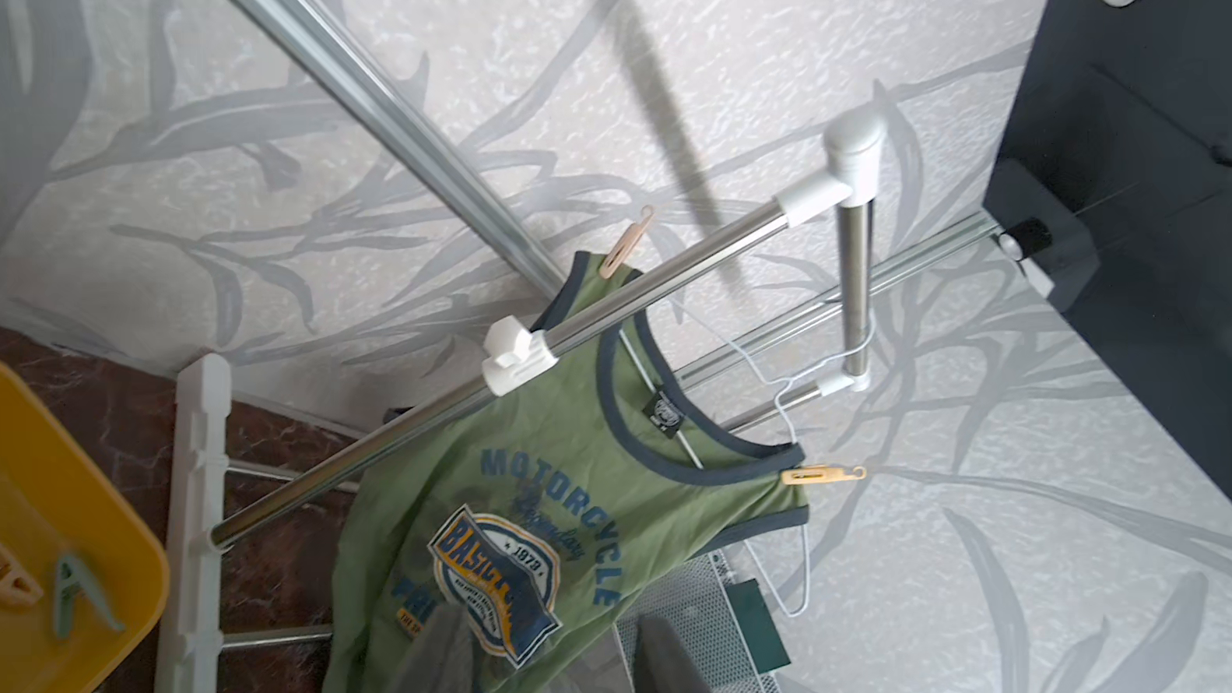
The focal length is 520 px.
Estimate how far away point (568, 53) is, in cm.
43.8
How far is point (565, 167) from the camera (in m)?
0.533
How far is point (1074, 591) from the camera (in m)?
0.646
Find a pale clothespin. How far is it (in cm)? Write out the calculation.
Pixel: (635, 231)
Opposite edges: (601, 277), (653, 208)
Size in the image = sqrt((653 - 601)^2 + (277 - 208)^2) = 86 px
Actual size ≈ 8.0 cm
Depth = focal length * actual size / size in the image = 520 * 8.0 / 86 = 48.4 cm
